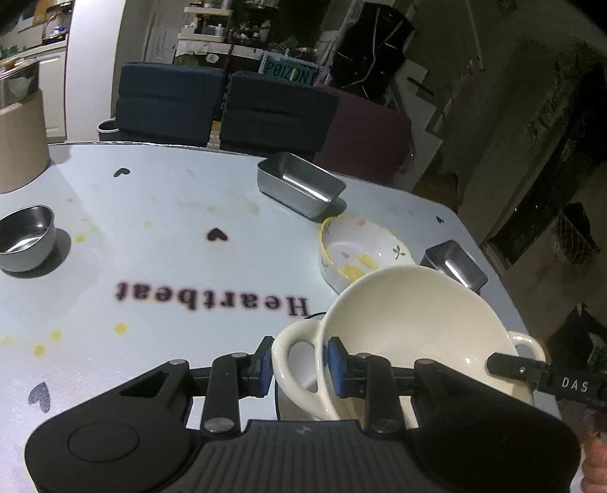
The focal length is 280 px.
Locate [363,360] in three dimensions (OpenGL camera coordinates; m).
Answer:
(0.023, -0.032, -0.106)

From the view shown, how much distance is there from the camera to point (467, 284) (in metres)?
0.464

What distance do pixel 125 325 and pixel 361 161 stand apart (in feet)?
6.461

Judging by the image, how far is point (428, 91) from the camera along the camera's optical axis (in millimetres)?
1628

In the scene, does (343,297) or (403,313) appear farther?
(403,313)

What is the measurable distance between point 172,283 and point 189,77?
71.3cm

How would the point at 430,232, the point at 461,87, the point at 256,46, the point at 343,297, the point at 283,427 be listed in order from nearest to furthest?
the point at 283,427 → the point at 343,297 → the point at 430,232 → the point at 256,46 → the point at 461,87

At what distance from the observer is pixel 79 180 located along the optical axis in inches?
13.21

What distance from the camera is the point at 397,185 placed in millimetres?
2329

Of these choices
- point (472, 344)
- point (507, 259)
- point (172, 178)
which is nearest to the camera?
point (472, 344)

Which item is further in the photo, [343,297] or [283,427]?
[343,297]

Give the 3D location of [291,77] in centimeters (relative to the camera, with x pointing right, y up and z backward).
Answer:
(-7.3, 130.6, -152.3)

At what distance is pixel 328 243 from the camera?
39.6 cm

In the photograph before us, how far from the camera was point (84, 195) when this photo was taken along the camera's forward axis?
32.2cm

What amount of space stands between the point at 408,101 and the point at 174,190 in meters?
1.999

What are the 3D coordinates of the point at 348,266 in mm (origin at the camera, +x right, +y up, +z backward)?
(63, 16, -384)

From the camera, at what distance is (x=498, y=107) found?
72.44 inches

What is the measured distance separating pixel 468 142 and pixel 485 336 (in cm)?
278.2

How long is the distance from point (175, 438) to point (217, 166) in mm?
491

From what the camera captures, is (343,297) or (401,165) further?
(401,165)

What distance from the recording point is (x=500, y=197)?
2046 millimetres

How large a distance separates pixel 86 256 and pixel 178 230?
0.127 meters

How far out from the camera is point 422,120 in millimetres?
1822
